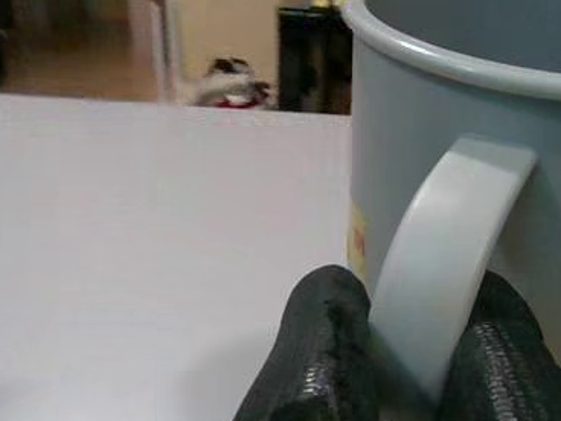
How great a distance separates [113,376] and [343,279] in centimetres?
26.0

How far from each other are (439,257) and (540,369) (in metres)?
0.017

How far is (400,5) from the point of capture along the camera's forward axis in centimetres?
13.6

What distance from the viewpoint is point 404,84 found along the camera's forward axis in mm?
97

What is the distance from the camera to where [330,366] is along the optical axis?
0.063m

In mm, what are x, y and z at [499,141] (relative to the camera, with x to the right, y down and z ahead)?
(31, -10, 86)

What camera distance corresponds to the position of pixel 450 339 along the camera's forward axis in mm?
70

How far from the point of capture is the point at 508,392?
0.060 metres

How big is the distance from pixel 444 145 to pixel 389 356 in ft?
0.123

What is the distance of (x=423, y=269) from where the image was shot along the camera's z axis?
0.072 m

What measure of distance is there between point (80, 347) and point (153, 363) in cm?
4.4

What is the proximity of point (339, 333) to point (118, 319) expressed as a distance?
31.5 centimetres

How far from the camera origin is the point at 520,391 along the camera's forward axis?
0.196 ft

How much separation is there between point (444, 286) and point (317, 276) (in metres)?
0.024

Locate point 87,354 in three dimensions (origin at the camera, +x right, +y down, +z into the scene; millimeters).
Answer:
(-100, 76, 334)

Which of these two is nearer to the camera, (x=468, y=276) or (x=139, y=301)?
(x=468, y=276)

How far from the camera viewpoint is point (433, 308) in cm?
7.1

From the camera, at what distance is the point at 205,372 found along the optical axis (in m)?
0.319

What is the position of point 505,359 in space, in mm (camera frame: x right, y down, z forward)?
(24, 16, 65)

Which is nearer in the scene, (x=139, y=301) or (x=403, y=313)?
(x=403, y=313)
